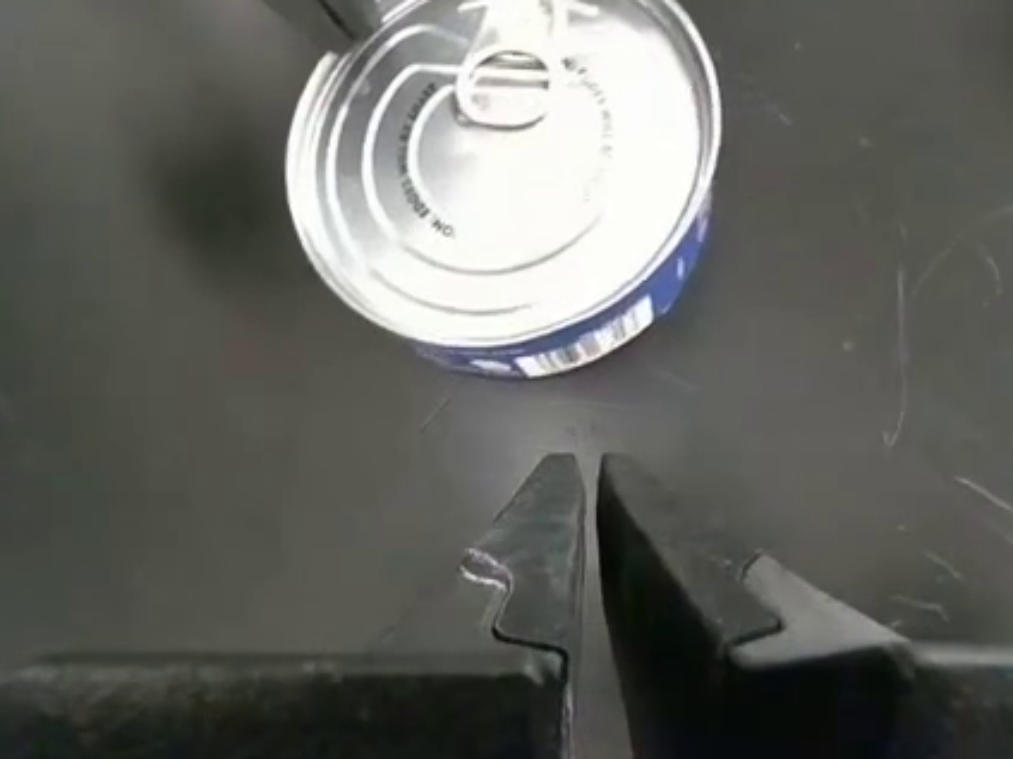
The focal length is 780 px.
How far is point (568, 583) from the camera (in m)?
0.070
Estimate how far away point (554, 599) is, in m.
0.066
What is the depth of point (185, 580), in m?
0.179
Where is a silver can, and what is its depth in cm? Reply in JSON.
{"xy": [501, 147], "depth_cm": 14.4}
